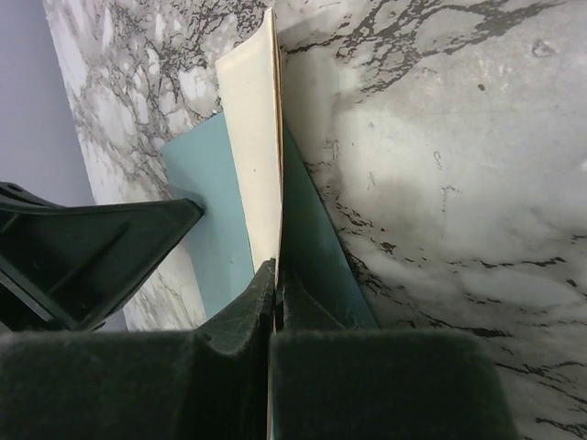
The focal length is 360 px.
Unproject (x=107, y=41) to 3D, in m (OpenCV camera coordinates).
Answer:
(-0.143, -0.138, 0.270)

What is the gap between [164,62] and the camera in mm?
198

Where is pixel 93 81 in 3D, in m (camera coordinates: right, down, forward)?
(-0.191, -0.133, 0.334)

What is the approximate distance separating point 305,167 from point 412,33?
2.19 inches

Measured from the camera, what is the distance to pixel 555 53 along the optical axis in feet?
0.213

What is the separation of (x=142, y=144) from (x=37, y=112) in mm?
327

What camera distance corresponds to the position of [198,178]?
0.203 metres

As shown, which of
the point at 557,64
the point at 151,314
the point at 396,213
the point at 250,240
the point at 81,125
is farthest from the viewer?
the point at 81,125

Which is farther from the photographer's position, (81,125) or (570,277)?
(81,125)

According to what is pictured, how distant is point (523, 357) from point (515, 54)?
6.8 cm

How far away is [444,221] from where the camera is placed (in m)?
0.091

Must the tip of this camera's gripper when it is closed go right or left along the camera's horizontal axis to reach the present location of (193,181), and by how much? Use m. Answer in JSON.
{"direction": "left", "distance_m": 0.055}

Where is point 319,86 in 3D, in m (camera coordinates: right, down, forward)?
(0.007, -0.043, 0.113)

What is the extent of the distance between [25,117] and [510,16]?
0.576 meters

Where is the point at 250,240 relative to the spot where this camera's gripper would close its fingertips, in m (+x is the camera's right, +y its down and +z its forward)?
(-0.016, -0.011, 0.023)

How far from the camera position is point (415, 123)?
0.296 ft

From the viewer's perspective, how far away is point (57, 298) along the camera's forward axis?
6.84 inches

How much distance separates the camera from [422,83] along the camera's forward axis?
0.086 meters

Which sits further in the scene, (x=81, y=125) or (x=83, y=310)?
(x=81, y=125)

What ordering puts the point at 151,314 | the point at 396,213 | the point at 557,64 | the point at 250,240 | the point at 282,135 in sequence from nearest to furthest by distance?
the point at 557,64 < the point at 396,213 < the point at 282,135 < the point at 250,240 < the point at 151,314

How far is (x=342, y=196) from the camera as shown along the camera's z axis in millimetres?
118

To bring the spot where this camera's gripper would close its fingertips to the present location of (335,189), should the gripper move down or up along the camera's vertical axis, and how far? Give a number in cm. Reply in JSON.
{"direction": "up", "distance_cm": 3.0}

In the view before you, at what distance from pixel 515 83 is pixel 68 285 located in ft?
0.663

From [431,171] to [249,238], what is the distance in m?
0.102

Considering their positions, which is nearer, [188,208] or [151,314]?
[188,208]

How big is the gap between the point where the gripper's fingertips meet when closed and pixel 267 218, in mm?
22

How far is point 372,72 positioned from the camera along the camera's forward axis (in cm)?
9.6
